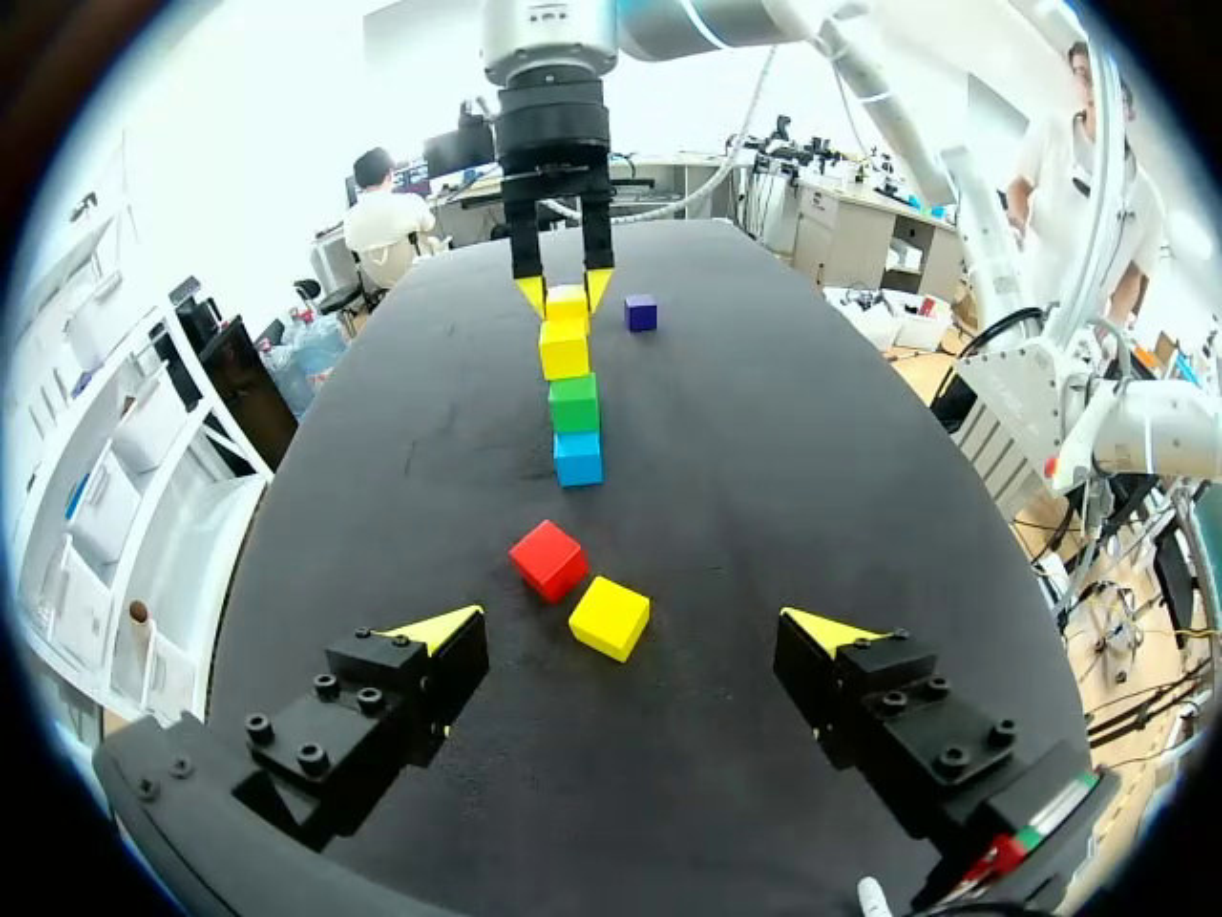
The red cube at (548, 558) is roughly 4.1 cm across.
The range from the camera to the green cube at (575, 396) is 25.6 cm.
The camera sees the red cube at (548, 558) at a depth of 21.5 cm.
